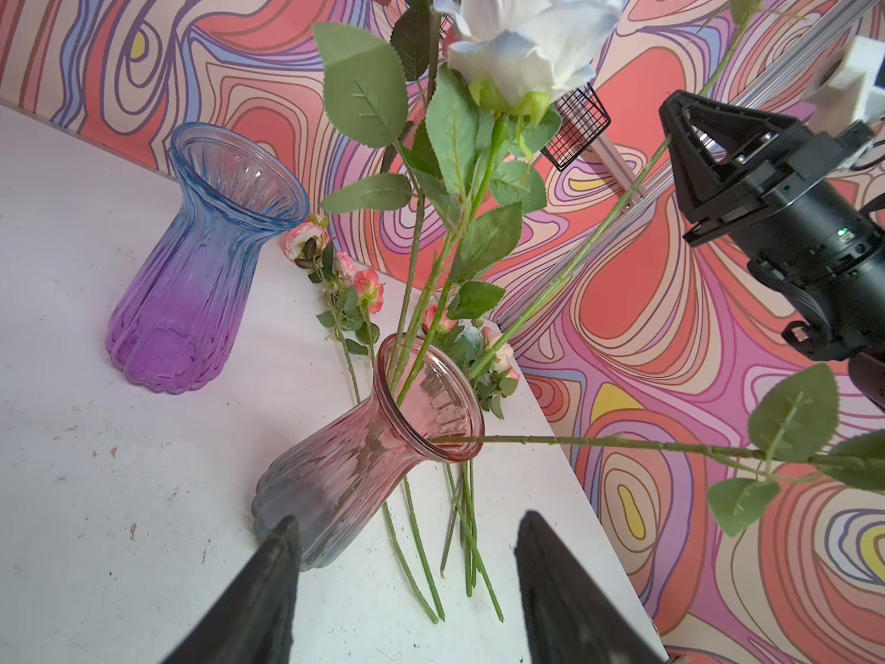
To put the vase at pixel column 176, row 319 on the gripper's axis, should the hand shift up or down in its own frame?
down
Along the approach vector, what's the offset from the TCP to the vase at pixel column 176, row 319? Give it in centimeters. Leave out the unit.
22.2
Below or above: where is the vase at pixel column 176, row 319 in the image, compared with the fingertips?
above
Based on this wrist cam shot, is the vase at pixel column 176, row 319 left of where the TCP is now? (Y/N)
Y
